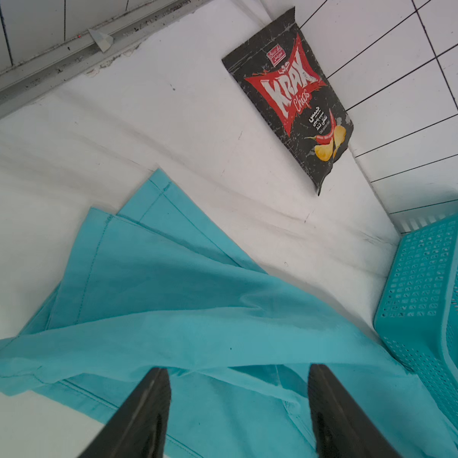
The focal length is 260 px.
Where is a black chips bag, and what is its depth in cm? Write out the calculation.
Location: (274, 67)
Opposite edges: (257, 33), (343, 151)
Size in pixels = sqrt((343 - 257)**2 + (151 - 33)**2) = 146 px
True size ~ 20.2 cm
Distance = focal length * true size / size in pixels = 260 * 20.2 / 146 = 36.0 cm
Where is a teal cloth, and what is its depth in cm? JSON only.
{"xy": [162, 279], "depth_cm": 23.2}
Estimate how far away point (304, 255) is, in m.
0.346
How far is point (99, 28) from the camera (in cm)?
27.1
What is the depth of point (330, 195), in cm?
39.6
